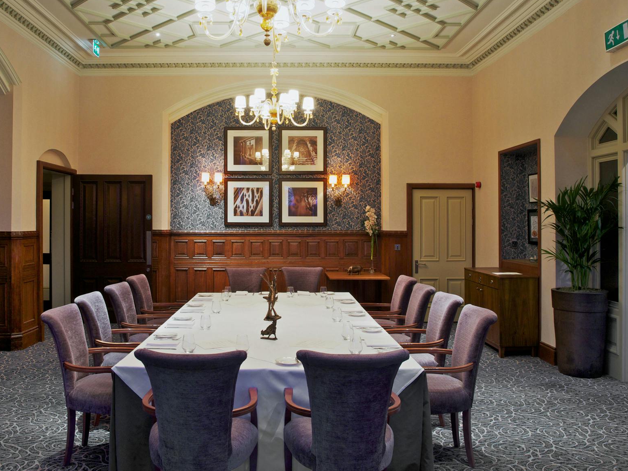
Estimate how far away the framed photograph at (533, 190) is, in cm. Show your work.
Edges: (533, 174), (533, 202)
Physical span ~ 36.9 cm
Span in pixels = 202 - 174 = 28 px
Focal length ~ 470 px
Distance = focal length * physical span / span in pixels = 470 * 36.9 / 28 = 619.4 cm
